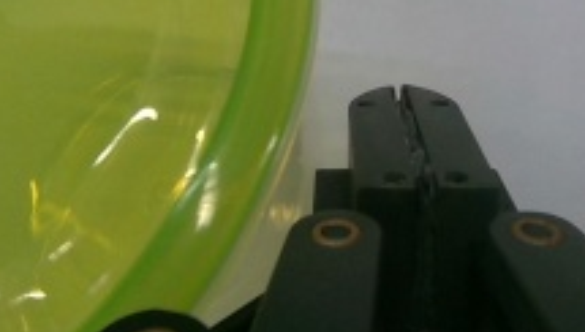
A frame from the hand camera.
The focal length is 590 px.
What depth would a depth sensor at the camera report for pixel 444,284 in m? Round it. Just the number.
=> 0.08
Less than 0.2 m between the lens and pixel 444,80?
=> Yes.
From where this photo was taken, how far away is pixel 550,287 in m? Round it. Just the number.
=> 0.06
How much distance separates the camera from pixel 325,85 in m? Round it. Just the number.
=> 0.15
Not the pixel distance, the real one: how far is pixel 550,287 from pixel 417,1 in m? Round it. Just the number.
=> 0.10
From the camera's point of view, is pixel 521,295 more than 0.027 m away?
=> Yes.
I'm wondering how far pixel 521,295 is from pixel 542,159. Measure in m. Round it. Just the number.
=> 0.08
